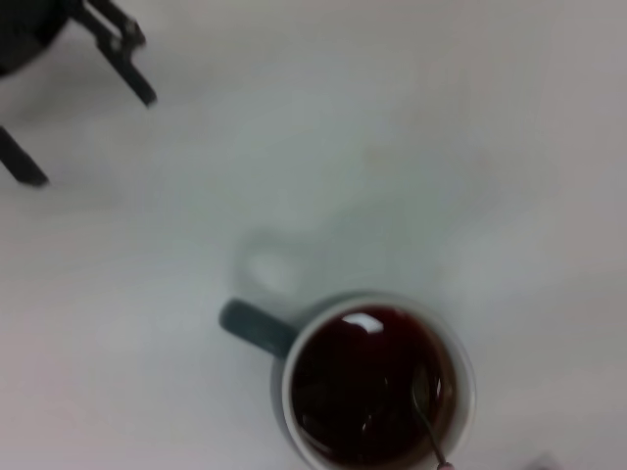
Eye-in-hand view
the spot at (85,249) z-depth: 34 centimeters.
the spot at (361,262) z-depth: 34 centimeters.
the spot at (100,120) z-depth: 35 centimeters.
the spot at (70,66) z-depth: 36 centimeters.
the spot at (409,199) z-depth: 35 centimeters.
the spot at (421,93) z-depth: 36 centimeters.
